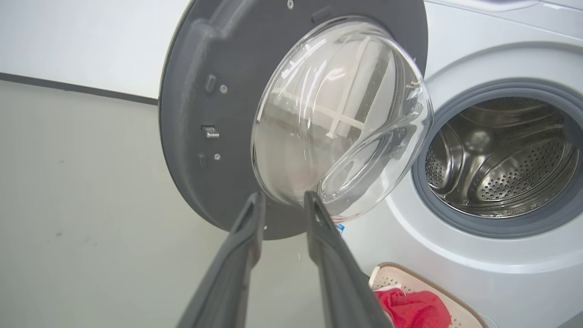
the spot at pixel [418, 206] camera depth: 0.58 meters
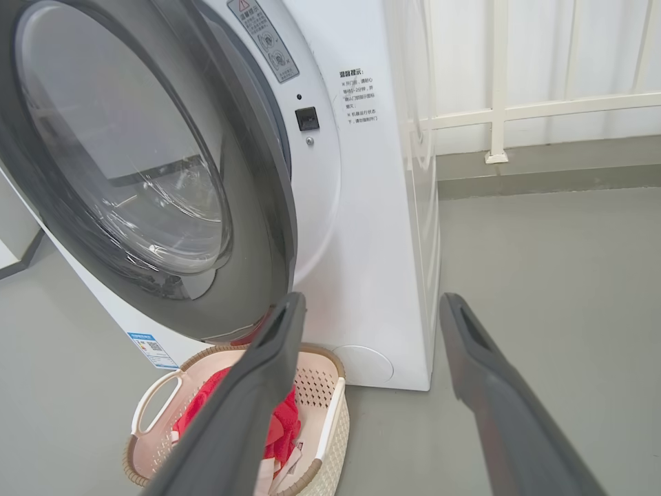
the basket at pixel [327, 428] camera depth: 0.40 meters
